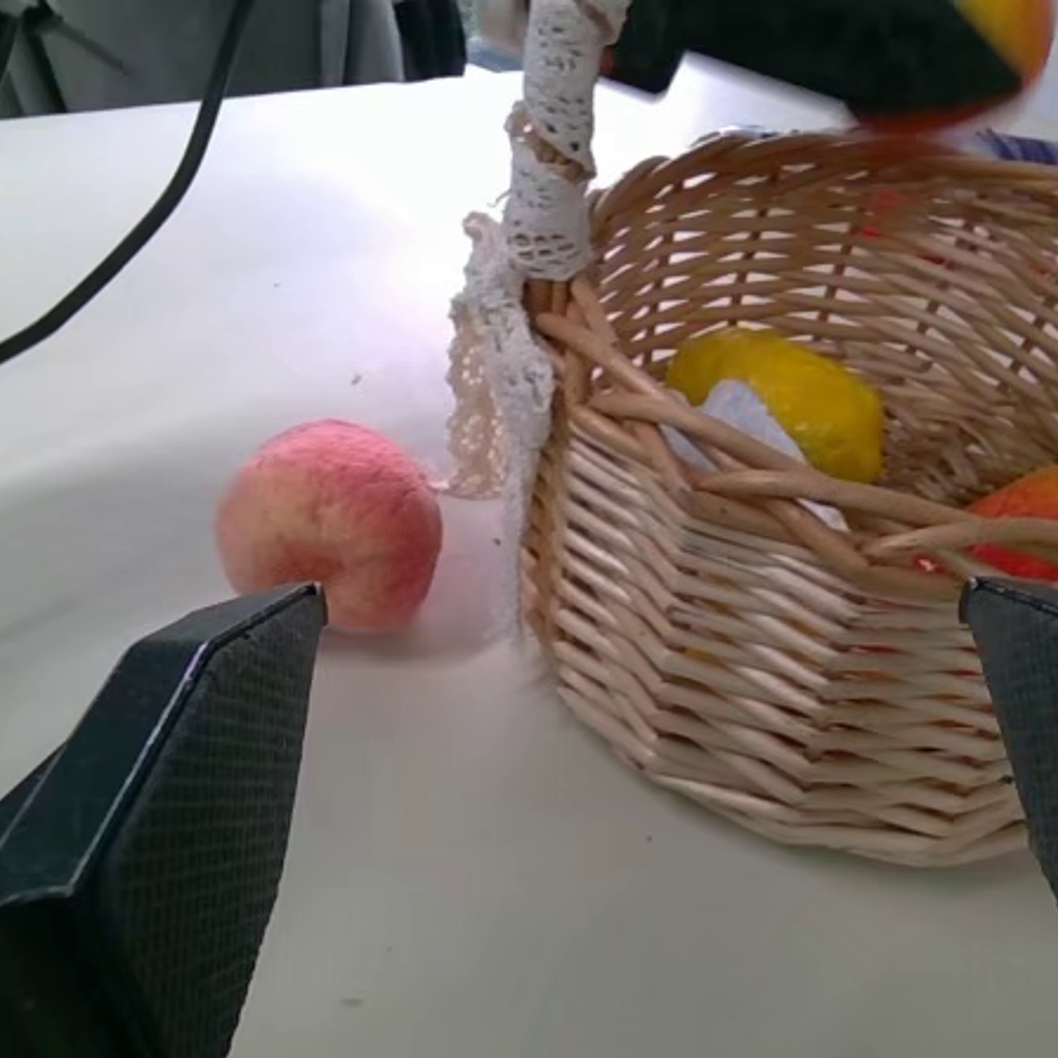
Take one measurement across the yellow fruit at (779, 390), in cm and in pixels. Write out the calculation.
Actual size ~ 6.5 cm
Endpoints: (688, 343), (881, 443)
Size in pixels = sqrt((881 - 688)**2 + (443 - 343)**2) = 217 px
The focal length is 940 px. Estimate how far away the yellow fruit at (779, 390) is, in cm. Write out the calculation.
Depth = focal length * actual size / size in pixels = 940 * 6.5 / 217 = 28.2 cm
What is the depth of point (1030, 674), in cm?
8.8
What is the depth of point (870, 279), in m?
0.321
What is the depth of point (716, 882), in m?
0.209
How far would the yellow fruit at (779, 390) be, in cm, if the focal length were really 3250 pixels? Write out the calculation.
Depth = focal length * actual size / size in pixels = 3250 * 6.5 / 217 = 97.4 cm
